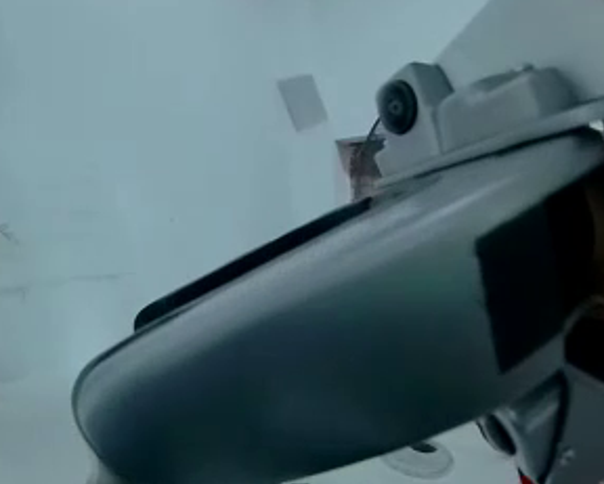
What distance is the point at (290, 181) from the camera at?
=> About 138.1 centimeters.
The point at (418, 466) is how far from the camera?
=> About 23.0 centimeters.
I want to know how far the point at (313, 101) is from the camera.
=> About 139.4 centimeters.
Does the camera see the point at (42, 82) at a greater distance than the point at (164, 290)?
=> No.
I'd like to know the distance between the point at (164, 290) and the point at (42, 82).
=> About 46.6 centimeters.
